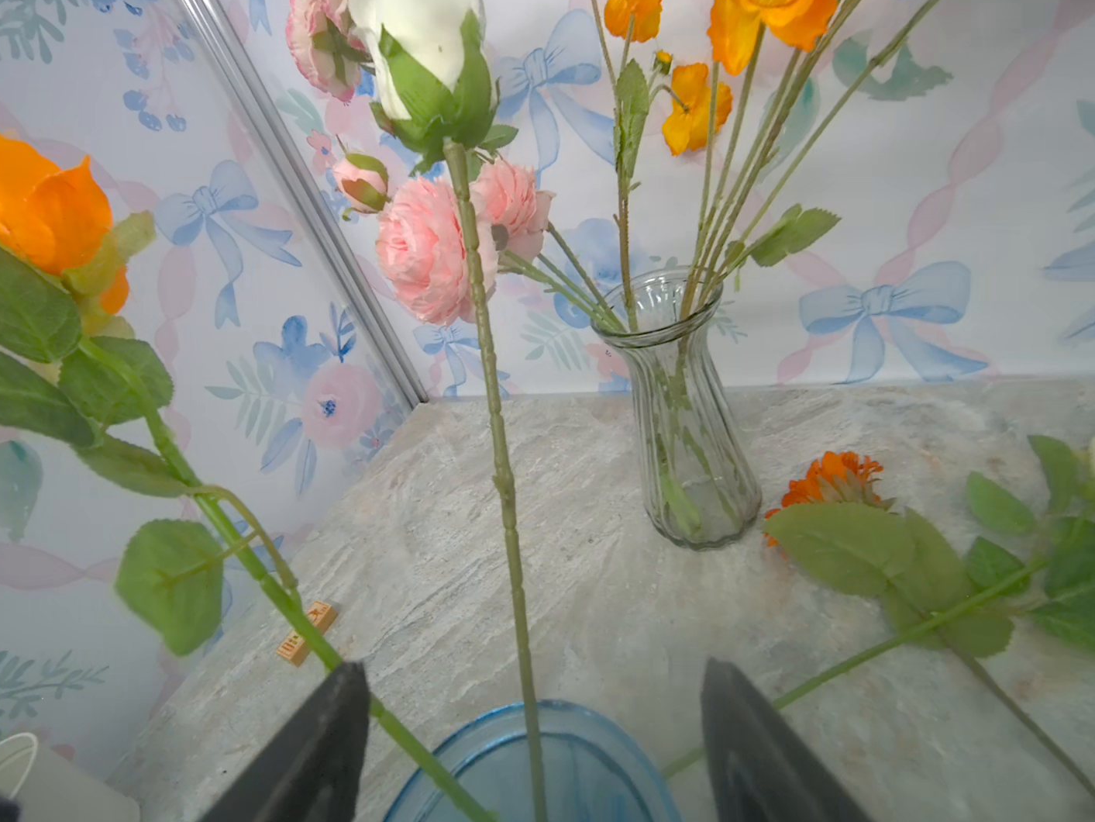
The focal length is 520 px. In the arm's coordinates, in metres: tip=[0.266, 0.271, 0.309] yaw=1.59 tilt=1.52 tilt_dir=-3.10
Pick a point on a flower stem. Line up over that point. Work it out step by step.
Flower stem: at (985, 595)
Where the gripper would land: below the image
Gap right in the image ≈ 0.207 m
Gap up in the image ≈ 0.188 m
Image right, in the arm's axes = (cos(yaw), sin(yaw)) = (cos(1.59), sin(1.59)) = (-0.019, 1.000)
Image up, in the arm's axes = (-sin(yaw), cos(yaw)) = (-1.000, -0.019)
Move = gap right × image right + gap up × image up = 0.207 × (-0.019, 1.000) + 0.188 × (-1.000, -0.019) = (-0.192, 0.203) m
Goal = tip + move = (0.266, 0.271) + (-0.192, 0.203) = (0.074, 0.474) m
Length of the move = √((-0.192)² + 0.203²) = 0.279 m
Lined up to begin with (within 0.02 m)? 0.279 ≥ 0.02, so no
